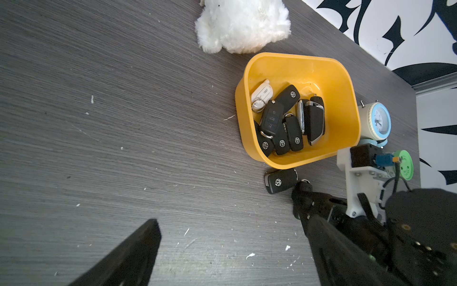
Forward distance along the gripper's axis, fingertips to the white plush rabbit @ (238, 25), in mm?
210
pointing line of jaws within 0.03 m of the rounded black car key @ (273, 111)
No.
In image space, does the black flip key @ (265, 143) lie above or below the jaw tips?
Above.
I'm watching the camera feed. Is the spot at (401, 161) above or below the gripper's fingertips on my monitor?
Above.
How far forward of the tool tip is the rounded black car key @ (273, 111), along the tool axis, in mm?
207
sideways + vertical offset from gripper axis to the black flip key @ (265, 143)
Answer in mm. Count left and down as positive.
-58, 44
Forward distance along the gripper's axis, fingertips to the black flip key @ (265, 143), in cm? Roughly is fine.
18
